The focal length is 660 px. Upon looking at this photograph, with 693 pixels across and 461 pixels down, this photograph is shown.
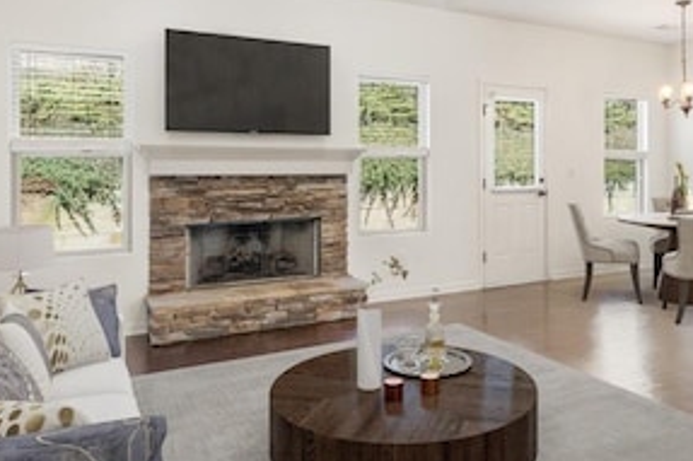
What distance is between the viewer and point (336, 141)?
6.23 metres

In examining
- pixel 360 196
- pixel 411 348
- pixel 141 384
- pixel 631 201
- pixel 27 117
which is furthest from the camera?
pixel 631 201

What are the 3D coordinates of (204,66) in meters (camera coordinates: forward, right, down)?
(5.60, -1.11, -1.37)

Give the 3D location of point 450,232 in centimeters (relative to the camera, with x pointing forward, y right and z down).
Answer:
(676, 111, 1)

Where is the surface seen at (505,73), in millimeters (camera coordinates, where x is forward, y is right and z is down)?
(6848, 1758, -1713)

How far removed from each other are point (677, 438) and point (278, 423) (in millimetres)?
1920

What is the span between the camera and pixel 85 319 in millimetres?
3720

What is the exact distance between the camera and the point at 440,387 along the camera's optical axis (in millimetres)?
3158

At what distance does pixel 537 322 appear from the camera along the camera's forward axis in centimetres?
551

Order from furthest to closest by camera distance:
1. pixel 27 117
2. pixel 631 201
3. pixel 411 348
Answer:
pixel 631 201 > pixel 27 117 > pixel 411 348

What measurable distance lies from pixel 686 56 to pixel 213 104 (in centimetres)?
579

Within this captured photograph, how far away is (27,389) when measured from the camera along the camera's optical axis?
103 inches

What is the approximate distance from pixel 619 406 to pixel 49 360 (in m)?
2.91

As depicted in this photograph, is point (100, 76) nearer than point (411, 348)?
No

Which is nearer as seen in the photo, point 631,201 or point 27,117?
point 27,117

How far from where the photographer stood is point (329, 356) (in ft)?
12.1

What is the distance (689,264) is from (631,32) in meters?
3.36

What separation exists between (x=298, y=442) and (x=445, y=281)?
411cm

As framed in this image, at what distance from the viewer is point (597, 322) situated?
213 inches

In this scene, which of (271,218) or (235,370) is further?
(271,218)

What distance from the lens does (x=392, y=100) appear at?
21.4 ft

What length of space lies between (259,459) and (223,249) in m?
2.95

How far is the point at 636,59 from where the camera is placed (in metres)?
7.57
